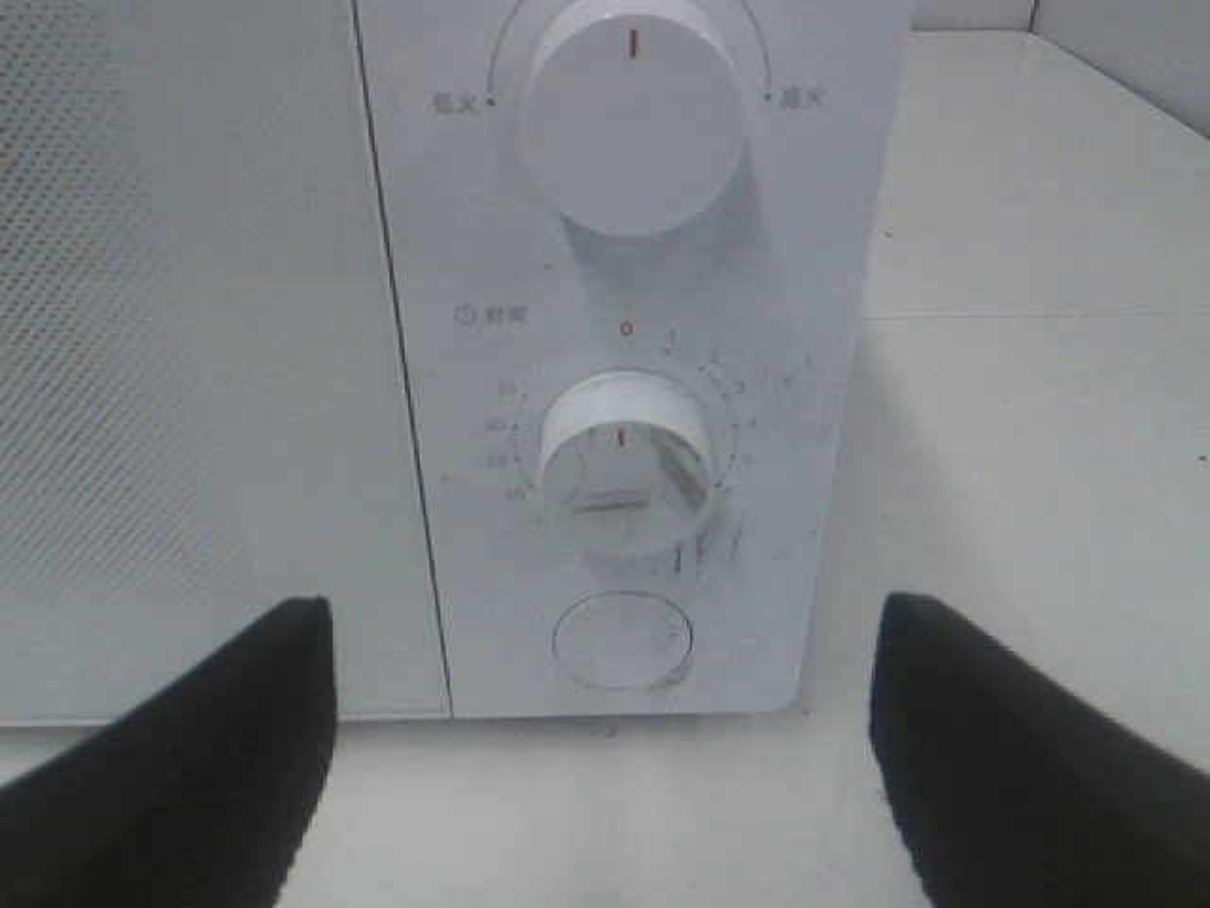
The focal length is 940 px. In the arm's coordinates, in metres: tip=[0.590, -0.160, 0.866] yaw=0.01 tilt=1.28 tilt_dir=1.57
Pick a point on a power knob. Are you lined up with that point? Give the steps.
Power knob: at (634, 114)
Where the gripper would land if it went straight down: below the picture
Gap right in the picture ≈ 0.004 m
Gap up in the picture ≈ 0.074 m
Picture right, in the arm's axes = (cos(yaw), sin(yaw)) = (cos(0.01), sin(0.01)) = (1.000, 0.010)
Picture up, in the arm's axes = (-sin(yaw), cos(yaw)) = (-0.010, 1.000)
Move = gap right × picture right + gap up × picture up = 0.004 × (1.000, 0.010) + 0.074 × (-0.010, 1.000) = (0.003, 0.074) m
Goal = tip + move = (0.590, -0.160) + (0.003, 0.074) = (0.593, -0.086) m
Distance to move = √(0.003² + 0.074²) = 0.074 m
Lined up (within 0.02 m)? 0.074 ≥ 0.02, so no
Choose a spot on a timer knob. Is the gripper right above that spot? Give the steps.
Timer knob: at (624, 449)
Where the gripper would land if it went straight down: below the picture
Gap right in the picture ≈ 0.007 m
Gap up in the picture ≈ 0.069 m
Picture right, in the arm's axes = (cos(yaw), sin(yaw)) = (cos(0.01), sin(0.01)) = (1.000, 0.010)
Picture up, in the arm's axes = (-sin(yaw), cos(yaw)) = (-0.010, 1.000)
Move = gap right × picture right + gap up × picture up = 0.007 × (1.000, 0.010) + 0.069 × (-0.010, 1.000) = (0.006, 0.069) m
Goal = tip + move = (0.590, -0.160) + (0.006, 0.069) = (0.596, -0.091) m
Distance to move = √(0.006² + 0.069²) = 0.069 m
Lined up (within 0.02 m)? 0.069 ≥ 0.02, so no
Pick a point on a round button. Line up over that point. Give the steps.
Round button: at (619, 642)
Where the gripper would land if it went straight down: below the picture
Gap right in the picture ≈ 0.010 m
Gap up in the picture ≈ 0.082 m
Picture right, in the arm's axes = (cos(yaw), sin(yaw)) = (cos(0.01), sin(0.01)) = (1.000, 0.010)
Picture up, in the arm's axes = (-sin(yaw), cos(yaw)) = (-0.010, 1.000)
Move = gap right × picture right + gap up × picture up = 0.010 × (1.000, 0.010) + 0.082 × (-0.010, 1.000) = (0.009, 0.082) m
Goal = tip + move = (0.590, -0.160) + (0.009, 0.082) = (0.599, -0.078) m
Distance to move = √(0.009² + 0.082²) = 0.082 m
Lined up already (within 0.02 m)? 0.082 ≥ 0.02, so no
